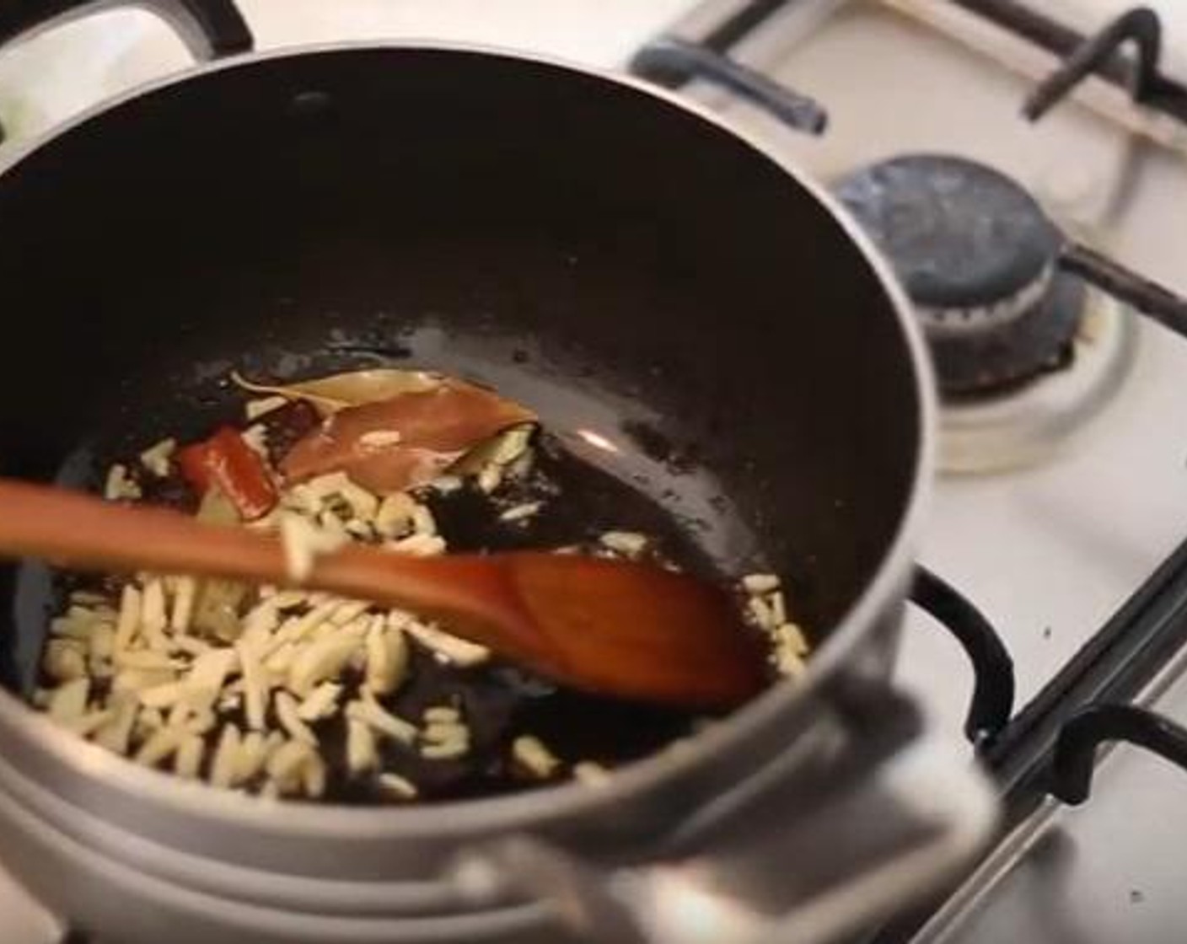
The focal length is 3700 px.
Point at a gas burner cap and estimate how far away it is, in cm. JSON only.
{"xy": [971, 266], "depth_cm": 91.5}
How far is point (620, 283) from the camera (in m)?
0.887
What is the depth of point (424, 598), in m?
0.771
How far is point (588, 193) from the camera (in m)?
0.870
